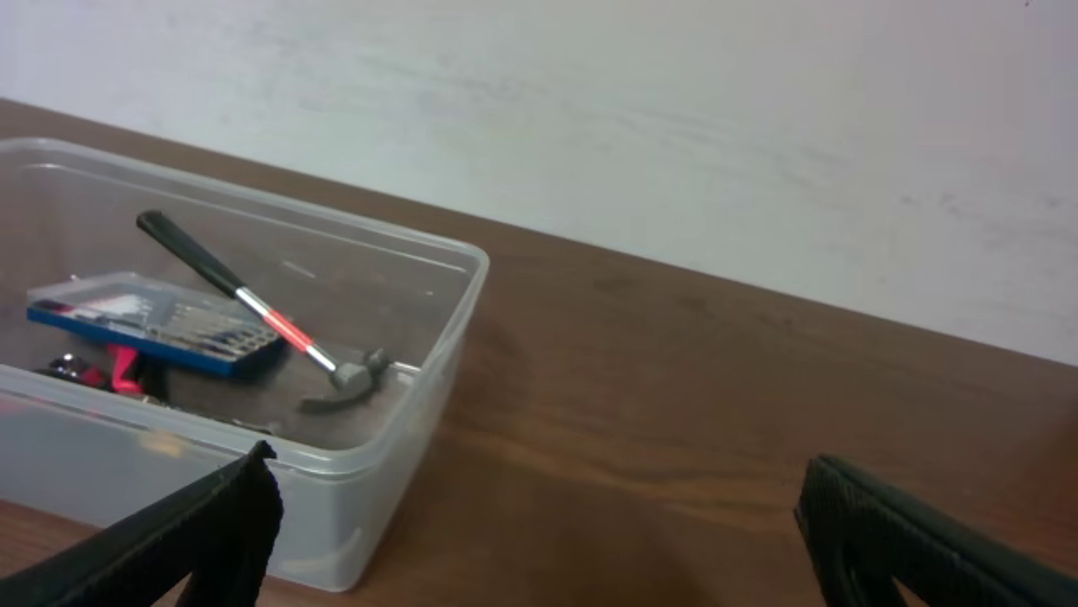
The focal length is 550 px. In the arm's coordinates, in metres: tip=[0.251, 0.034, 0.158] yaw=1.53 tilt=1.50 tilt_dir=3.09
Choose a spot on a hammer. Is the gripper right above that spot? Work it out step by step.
Hammer: pixel (354, 378)
Spot straight below the gripper: below the picture
Error right in the picture ≈ -0.092 m
Error up in the picture ≈ 0.209 m
Picture right, in the arm's axes = (cos(yaw), sin(yaw)) = (cos(1.53), sin(1.53)) = (0.041, 0.999)
Picture up, in the arm's axes = (-sin(yaw), cos(yaw)) = (-0.999, 0.041)
Move = error right × picture right + error up × picture up = -0.092 × (0.041, 0.999) + 0.209 × (-0.999, 0.041) = (-0.213, -0.083) m
Goal = tip + move = (0.251, 0.034) + (-0.213, -0.083) = (0.038, -0.049) m
Distance to move = √((-0.213)² + (-0.083)²) = 0.229 m
Lined up (within 0.02 m)? 0.229 ≥ 0.02, so no
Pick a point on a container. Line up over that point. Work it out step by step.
Container: pixel (376, 284)
Spot straight below the gripper: below the picture
Error right in the picture ≈ -0.090 m
Error up in the picture ≈ 0.253 m
Picture right, in the arm's axes = (cos(yaw), sin(yaw)) = (cos(1.53), sin(1.53)) = (0.041, 0.999)
Picture up, in the arm's axes = (-sin(yaw), cos(yaw)) = (-0.999, 0.041)
Move = error right × picture right + error up × picture up = -0.090 × (0.041, 0.999) + 0.253 × (-0.999, 0.041) = (-0.256, -0.080) m
Goal = tip + move = (0.251, 0.034) + (-0.256, -0.080) = (-0.005, -0.046) m
Distance to move = √((-0.256)² + (-0.080)²) = 0.268 m
Lined up to begin with (within 0.02 m)? 0.268 ≥ 0.02, so no
